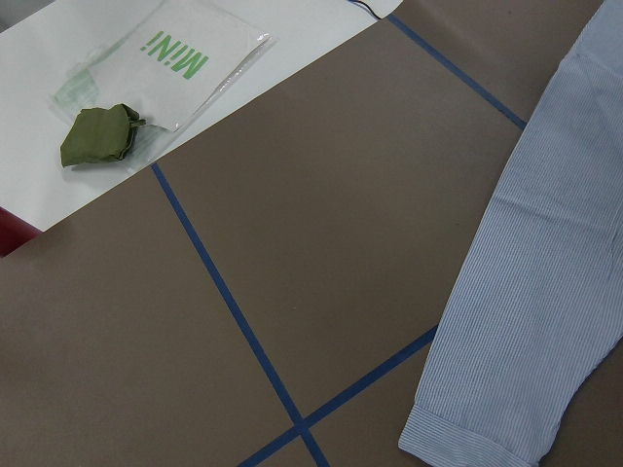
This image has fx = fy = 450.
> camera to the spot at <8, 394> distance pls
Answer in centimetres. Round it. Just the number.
52
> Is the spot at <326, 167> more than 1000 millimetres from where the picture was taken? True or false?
False
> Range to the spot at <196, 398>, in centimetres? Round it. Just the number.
47
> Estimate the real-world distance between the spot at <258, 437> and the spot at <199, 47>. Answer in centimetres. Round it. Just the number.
71
